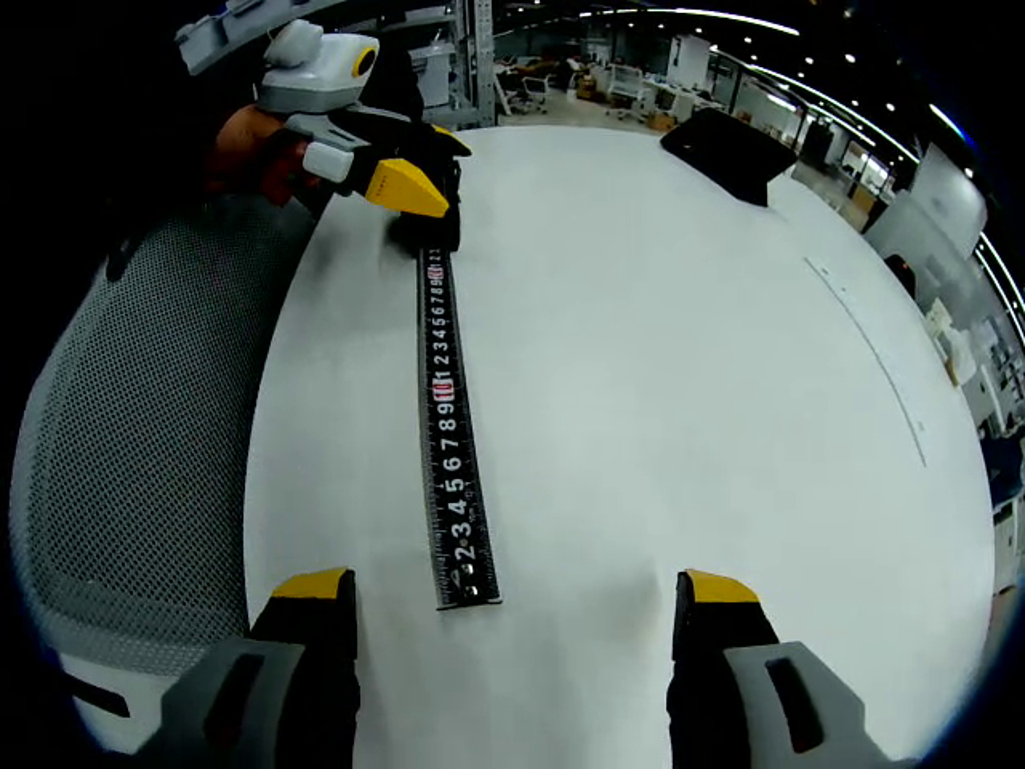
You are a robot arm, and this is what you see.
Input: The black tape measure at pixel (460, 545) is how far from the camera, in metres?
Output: 0.132 m
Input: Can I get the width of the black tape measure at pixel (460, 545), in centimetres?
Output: 2.3 cm
